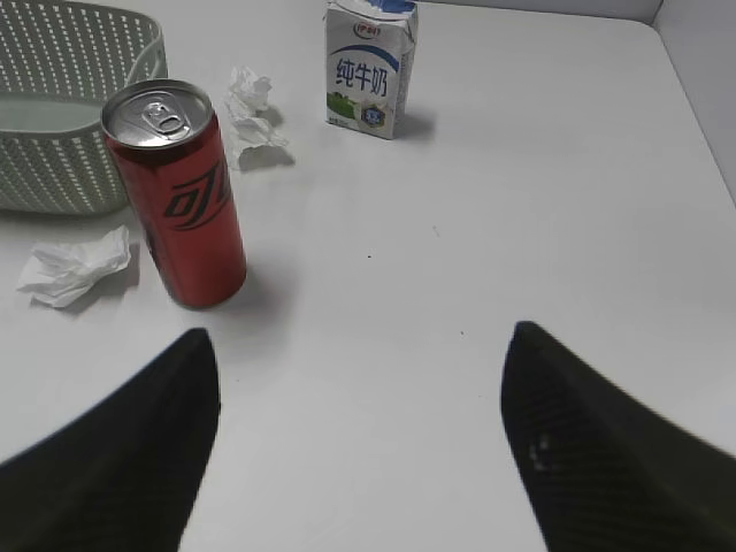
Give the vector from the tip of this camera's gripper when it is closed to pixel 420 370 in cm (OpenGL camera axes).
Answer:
(3.2, -4.6, -22.5)

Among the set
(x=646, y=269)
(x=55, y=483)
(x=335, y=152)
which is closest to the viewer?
(x=55, y=483)

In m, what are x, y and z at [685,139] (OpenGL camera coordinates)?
(0.270, 0.099, -0.488)

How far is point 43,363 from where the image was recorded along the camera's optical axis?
34.4cm

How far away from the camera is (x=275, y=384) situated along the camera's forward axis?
33.9 cm

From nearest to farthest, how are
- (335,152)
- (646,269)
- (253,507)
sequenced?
(253,507) → (646,269) → (335,152)

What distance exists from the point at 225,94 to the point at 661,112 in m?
0.383

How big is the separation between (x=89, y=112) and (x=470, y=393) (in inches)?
15.48

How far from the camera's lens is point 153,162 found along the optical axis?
268mm

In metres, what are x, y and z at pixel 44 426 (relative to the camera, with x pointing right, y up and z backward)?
(-0.183, -0.096, -0.320)

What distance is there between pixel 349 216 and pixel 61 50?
27.6 centimetres

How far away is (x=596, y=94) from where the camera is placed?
52.5cm

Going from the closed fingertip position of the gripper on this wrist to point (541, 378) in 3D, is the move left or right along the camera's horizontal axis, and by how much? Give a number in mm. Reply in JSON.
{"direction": "right", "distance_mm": 31}

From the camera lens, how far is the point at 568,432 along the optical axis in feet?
0.297

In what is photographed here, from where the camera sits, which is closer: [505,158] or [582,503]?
[582,503]

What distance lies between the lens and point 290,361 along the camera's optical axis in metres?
0.348

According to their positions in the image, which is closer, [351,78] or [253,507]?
[253,507]

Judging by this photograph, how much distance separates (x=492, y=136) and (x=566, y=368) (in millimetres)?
412

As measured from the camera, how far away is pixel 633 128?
1.628ft

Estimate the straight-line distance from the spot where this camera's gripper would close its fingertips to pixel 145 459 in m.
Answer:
0.050

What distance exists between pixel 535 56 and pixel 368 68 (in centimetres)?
21.3

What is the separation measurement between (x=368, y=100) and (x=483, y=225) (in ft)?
0.455

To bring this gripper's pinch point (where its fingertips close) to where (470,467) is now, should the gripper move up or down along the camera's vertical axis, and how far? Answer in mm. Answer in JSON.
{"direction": "down", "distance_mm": 91}

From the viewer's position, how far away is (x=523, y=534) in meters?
0.290

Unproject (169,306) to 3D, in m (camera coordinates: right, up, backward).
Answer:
(-0.132, -0.034, -0.371)

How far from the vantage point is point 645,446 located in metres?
0.075

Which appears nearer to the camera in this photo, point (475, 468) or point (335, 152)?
point (475, 468)
